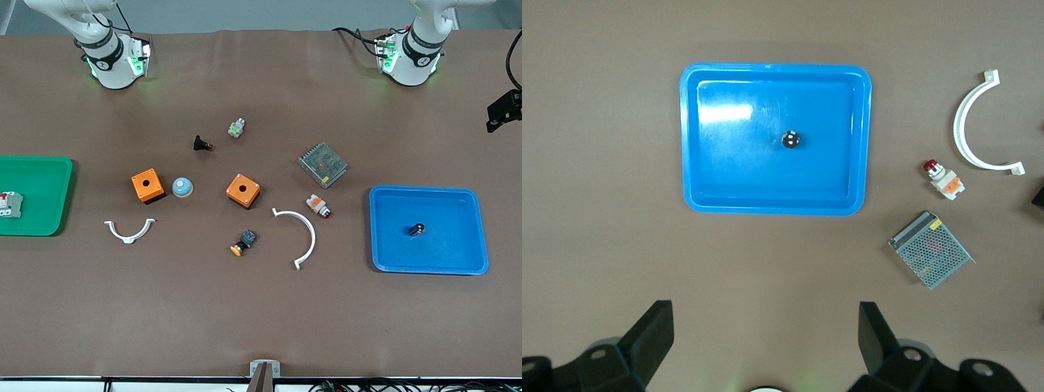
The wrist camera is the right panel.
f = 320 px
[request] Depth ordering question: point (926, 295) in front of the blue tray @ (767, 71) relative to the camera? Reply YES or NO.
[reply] NO
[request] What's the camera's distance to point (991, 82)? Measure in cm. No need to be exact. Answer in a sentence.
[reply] In this image, the depth of point (991, 82) is roughly 55 cm.
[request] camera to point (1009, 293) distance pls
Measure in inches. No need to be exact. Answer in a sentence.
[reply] In camera coordinates, point (1009, 293) has a depth of 25 in.
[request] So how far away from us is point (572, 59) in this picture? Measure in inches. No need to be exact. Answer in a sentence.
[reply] From the lens, point (572, 59) is about 22 in away.
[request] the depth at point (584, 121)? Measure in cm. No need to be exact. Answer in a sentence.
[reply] In this image, the depth of point (584, 121) is roughly 58 cm.
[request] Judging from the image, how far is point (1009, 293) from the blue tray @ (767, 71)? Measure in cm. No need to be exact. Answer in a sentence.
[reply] Between point (1009, 293) and the blue tray @ (767, 71), the distance is 65 cm.
